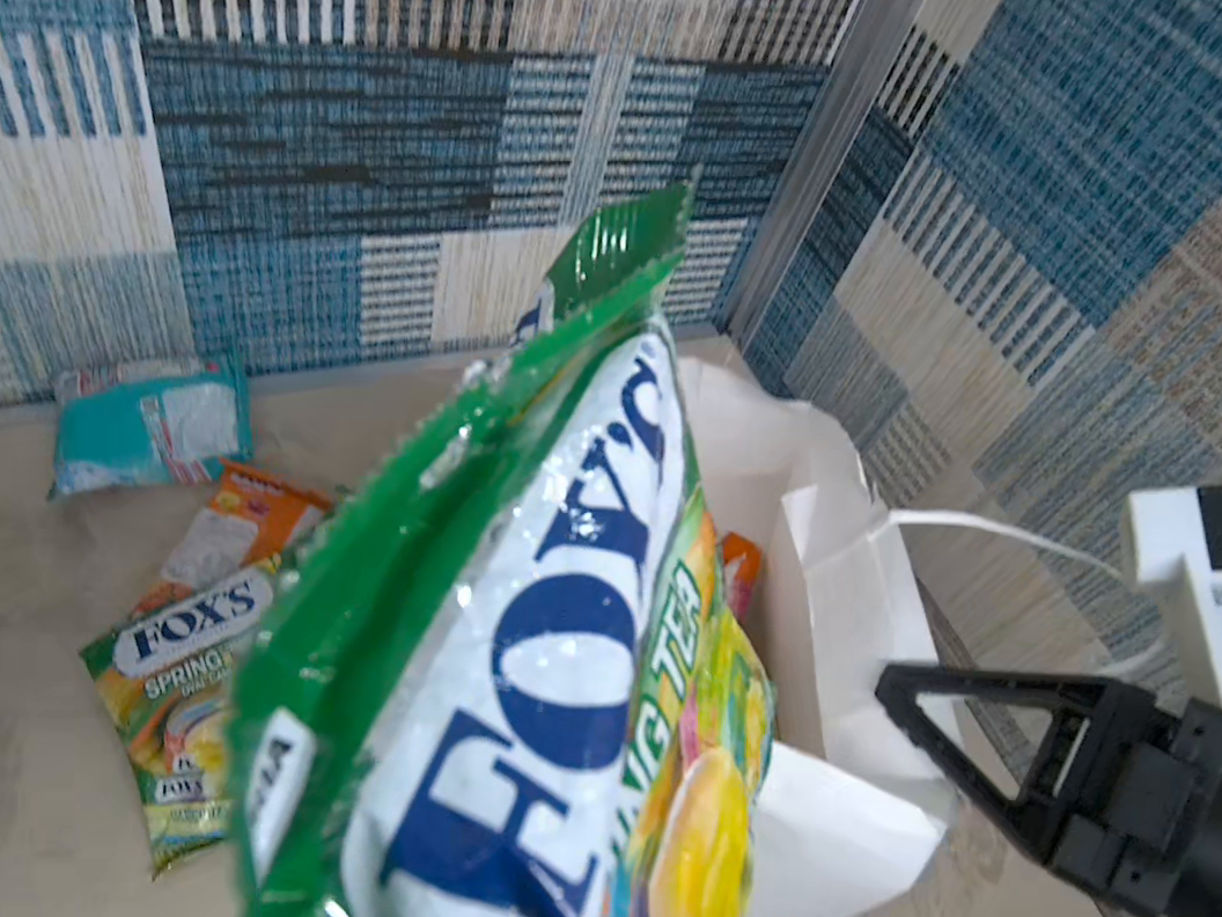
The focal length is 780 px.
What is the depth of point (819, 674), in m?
0.352
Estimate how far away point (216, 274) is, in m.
0.614
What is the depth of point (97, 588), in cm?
53.8
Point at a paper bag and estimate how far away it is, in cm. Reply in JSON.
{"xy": [852, 807], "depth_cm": 28.6}
